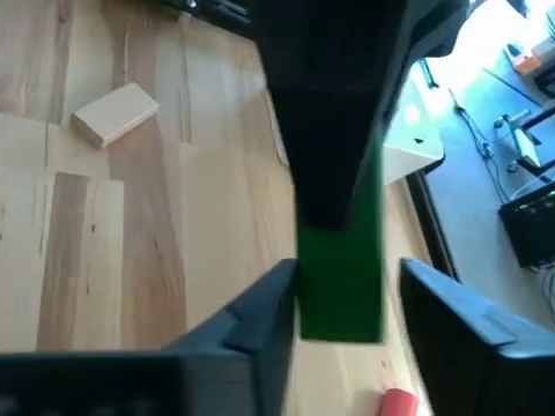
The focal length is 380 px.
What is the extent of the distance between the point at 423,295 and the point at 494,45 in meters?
5.367

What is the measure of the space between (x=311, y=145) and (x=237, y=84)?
355mm

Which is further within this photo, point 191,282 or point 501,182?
point 501,182

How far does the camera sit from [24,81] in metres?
0.298

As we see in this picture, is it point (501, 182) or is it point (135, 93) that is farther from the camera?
point (501, 182)

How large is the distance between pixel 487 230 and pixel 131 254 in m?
2.594

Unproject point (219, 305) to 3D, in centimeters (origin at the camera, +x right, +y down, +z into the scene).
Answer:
(-4.5, 7.6, 30.1)

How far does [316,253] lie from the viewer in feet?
0.329

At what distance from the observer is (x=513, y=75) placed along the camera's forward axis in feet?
13.959

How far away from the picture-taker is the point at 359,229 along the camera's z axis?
0.098 metres

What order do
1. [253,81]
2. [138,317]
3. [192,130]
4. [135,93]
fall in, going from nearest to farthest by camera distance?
[138,317], [135,93], [192,130], [253,81]

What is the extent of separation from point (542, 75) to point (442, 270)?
519.6 centimetres

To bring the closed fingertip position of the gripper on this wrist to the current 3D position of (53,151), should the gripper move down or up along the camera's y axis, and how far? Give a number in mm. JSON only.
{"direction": "up", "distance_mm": 59}

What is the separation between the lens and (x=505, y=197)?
276.2 cm

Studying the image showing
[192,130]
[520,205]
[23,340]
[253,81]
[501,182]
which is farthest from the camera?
[501,182]

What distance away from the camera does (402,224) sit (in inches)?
18.64

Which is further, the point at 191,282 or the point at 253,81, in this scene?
the point at 253,81

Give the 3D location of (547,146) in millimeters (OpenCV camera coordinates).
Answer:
(2560, -589, 3309)

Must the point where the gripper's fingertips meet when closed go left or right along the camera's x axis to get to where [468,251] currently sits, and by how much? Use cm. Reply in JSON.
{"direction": "right", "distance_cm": 113.1}

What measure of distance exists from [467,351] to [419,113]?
1.508 feet

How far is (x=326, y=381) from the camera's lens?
320 millimetres

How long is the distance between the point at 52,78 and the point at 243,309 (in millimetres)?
314

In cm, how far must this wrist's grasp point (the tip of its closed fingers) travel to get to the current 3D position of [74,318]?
21.1

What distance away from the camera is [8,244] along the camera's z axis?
24.8cm

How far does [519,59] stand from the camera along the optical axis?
4.302 meters

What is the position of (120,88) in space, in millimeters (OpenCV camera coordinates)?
(-128, -99, 325)

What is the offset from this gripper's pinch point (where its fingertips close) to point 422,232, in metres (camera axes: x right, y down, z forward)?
(0.173, 0.015, 0.381)
